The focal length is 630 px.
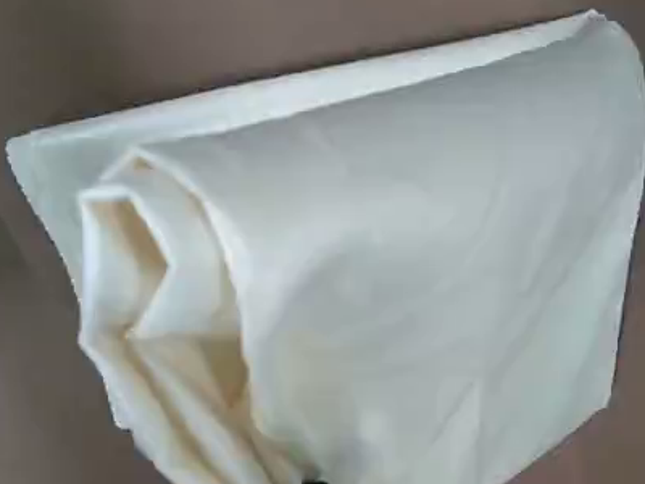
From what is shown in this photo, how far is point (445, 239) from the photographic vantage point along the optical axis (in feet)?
0.765

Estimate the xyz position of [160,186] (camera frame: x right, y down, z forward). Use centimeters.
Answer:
(-3.6, -1.2, 14.1)

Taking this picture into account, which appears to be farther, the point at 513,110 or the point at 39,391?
the point at 39,391

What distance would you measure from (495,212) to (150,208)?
0.162 meters

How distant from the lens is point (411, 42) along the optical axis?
0.360 metres

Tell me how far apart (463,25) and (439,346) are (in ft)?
0.630

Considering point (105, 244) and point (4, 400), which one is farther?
point (4, 400)

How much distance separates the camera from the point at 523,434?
0.389 metres

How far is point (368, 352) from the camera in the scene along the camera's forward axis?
0.728ft

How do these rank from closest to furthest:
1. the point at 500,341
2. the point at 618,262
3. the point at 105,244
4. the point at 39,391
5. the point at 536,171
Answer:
1. the point at 105,244
2. the point at 536,171
3. the point at 500,341
4. the point at 618,262
5. the point at 39,391

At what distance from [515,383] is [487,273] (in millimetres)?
118

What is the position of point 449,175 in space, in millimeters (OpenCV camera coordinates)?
(47, -25, 233)

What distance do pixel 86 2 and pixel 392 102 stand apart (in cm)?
23.9

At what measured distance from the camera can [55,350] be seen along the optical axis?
48.0cm

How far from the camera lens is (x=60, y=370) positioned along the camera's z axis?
48.5 centimetres

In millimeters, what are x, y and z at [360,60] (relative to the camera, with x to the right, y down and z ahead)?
(22, -105, 369)

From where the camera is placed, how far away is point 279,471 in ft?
0.492

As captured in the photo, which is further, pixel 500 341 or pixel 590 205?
pixel 590 205

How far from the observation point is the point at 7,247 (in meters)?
0.458

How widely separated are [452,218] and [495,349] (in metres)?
0.095

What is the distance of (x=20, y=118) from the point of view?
0.423 metres

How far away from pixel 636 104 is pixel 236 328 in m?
0.339

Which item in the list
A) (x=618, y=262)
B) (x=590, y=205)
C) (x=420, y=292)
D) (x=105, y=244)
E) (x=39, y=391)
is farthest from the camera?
(x=39, y=391)
